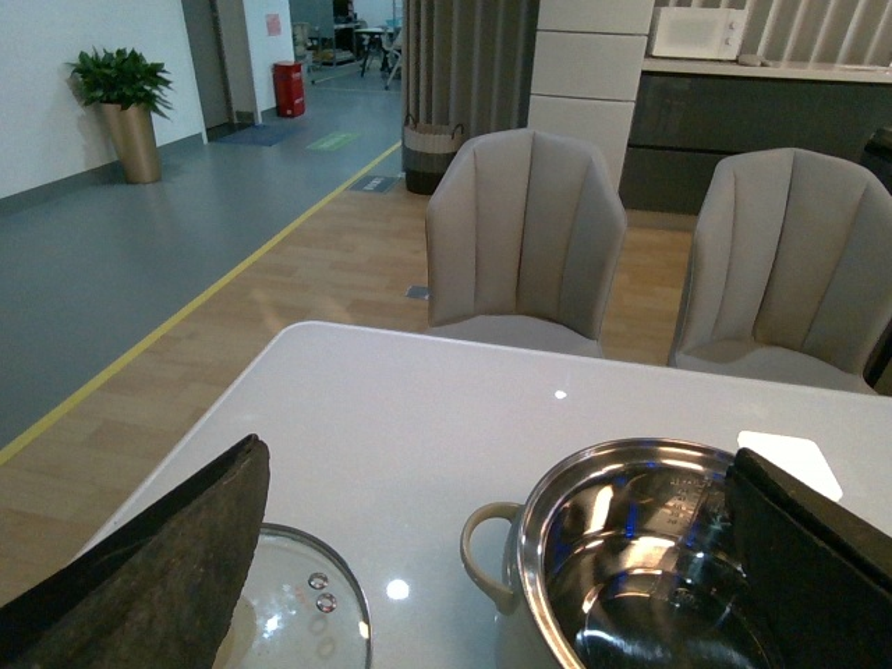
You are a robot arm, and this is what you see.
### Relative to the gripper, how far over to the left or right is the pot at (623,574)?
Right by 0.130 m

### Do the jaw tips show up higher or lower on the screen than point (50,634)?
Higher

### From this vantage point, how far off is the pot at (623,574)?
Approx. 0.430 m

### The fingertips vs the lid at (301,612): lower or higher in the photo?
Higher

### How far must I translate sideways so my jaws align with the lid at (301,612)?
Left by 0.126 m

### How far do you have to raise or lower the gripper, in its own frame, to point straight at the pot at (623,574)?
Down by 0.302 m

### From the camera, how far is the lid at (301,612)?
Approx. 0.455 m

